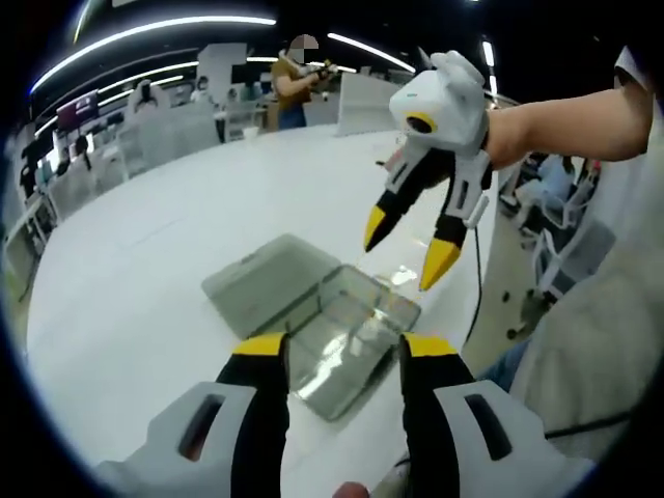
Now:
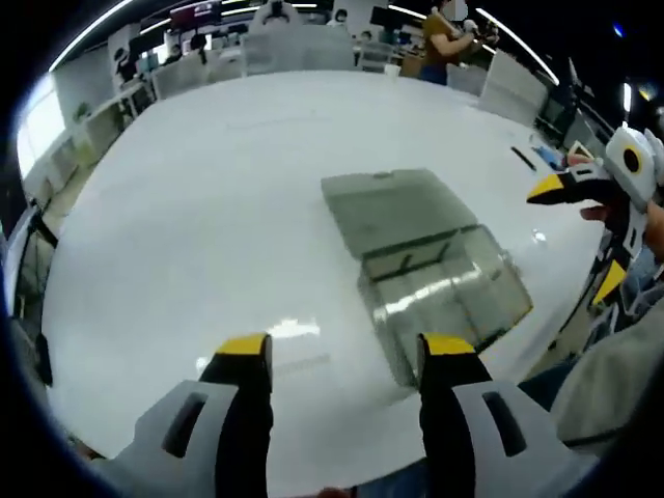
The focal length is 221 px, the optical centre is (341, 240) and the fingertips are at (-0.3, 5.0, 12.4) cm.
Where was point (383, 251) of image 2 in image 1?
[266, 325]
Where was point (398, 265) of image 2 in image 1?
[285, 330]
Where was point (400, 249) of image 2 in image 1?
[277, 319]
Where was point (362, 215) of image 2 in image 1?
[243, 299]
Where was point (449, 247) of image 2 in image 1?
[321, 298]
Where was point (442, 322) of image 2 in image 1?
[344, 359]
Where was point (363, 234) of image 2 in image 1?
[247, 317]
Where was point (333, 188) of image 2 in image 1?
[212, 286]
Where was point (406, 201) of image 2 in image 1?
[276, 272]
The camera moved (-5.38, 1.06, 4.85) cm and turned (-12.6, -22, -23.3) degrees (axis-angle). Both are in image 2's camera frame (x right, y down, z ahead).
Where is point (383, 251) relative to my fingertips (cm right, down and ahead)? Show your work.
In image 1: (266, 325)
Lens distortion: too large to triangulate
Depth ≈ 19.0 cm
Right of the camera = (x − centre x) × depth ÷ focal length = (383 − 341) × 19.0 ÷ 221 = 3.6 cm
Down from the camera = (y − centre y) × depth ÷ focal length = (251 − 240) × 19.0 ÷ 221 = 0.9 cm
From the fingertips = (right, down, depth) − fingertips = (3.6, 0.9, 19.0) − (-0.3, 5.0, 12.4) = (3.9, -4.1, 6.6) cm
Between the fingers? no
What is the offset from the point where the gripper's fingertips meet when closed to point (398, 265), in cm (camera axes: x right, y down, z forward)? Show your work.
In image 1: (285, 330)
Lens distortion: too large to triangulate
Depth ≈ 21.3 cm
Right of the camera = (x − centre x) × depth ÷ focal length = (398 − 341) × 21.3 ÷ 221 = 5.5 cm
Down from the camera = (y − centre y) × depth ÷ focal length = (265 − 240) × 21.3 ÷ 221 = 2.4 cm
From the fingertips = (right, down, depth) − fingertips = (5.5, 2.4, 21.3) − (-0.3, 5.0, 12.4) = (5.8, -2.6, 8.9) cm
Between the fingers? no
